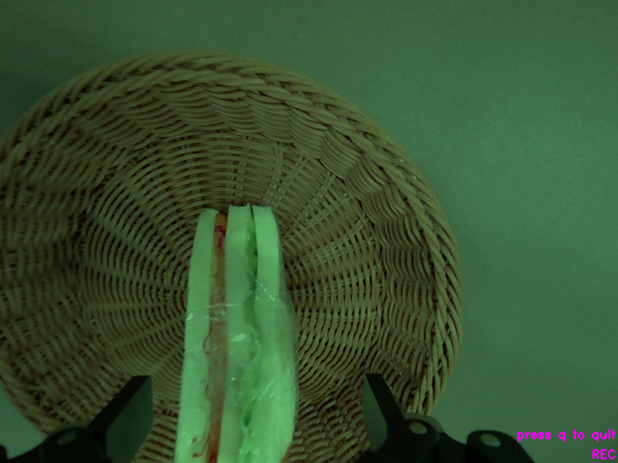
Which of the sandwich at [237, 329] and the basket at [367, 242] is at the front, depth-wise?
It's the sandwich.
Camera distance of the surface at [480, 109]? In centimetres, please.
The camera is 23.4cm from the surface at [480, 109].
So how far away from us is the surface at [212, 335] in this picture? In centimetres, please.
18.4cm or so.
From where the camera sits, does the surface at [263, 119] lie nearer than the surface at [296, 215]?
yes
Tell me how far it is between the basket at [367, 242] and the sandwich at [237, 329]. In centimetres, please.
Roughly 10.4cm in a straight line.
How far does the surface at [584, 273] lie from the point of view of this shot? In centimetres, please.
26.1cm.
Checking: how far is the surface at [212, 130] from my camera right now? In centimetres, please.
It's 23.3cm away.
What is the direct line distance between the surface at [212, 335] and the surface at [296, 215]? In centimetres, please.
They're about 9.4cm apart.
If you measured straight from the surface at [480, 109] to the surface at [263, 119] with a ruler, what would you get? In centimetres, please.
That's roughly 13.6cm.
